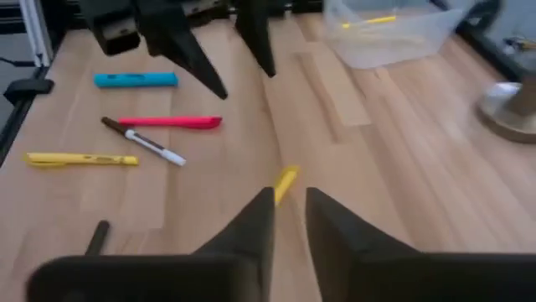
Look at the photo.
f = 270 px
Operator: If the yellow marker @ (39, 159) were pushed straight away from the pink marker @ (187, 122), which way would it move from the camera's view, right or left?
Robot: Left.
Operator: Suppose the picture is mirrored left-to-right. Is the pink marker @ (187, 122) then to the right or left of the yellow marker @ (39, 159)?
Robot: Left.
